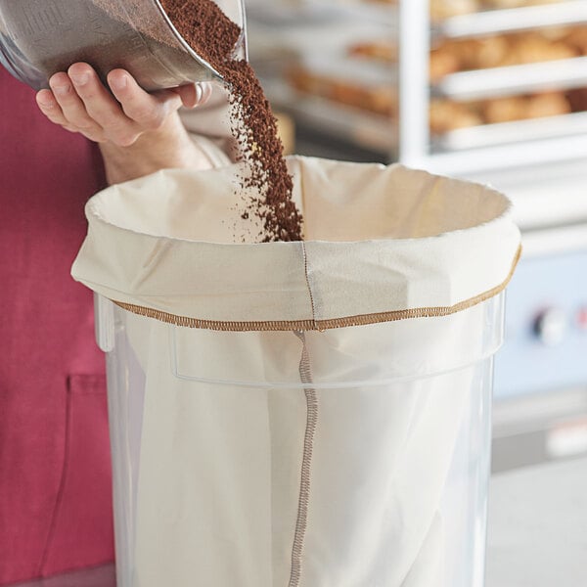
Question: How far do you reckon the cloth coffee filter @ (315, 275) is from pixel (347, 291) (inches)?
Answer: 1 inch

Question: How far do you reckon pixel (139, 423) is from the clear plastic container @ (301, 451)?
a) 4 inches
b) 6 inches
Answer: b

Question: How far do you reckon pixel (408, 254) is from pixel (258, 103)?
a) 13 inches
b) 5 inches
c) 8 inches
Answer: a

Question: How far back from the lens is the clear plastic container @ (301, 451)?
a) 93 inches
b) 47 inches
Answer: b

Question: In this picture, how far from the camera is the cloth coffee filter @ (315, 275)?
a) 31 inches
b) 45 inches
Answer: b

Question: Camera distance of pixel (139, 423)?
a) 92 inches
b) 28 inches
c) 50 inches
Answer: c

